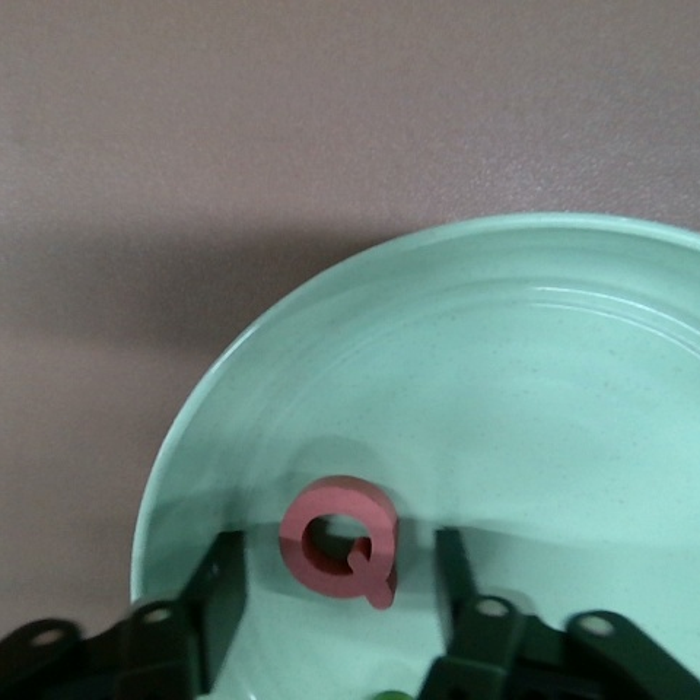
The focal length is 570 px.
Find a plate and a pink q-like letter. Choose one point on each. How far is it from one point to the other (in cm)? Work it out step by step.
Plate: at (600, 394), depth ≈ 14.1 cm
Pink q-like letter: at (366, 575), depth ≈ 14.6 cm
Offset in the image plane ≈ 7.5 cm
Depth offset = 14.6 − 14.1 = 0.5 cm
Straight-line distance = √(offset in the image plane² + depth offset²) = √(7.5² + 0.5²) = 7.5 cm
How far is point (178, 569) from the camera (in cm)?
14.9
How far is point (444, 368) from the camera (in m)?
0.144
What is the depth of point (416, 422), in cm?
14.7
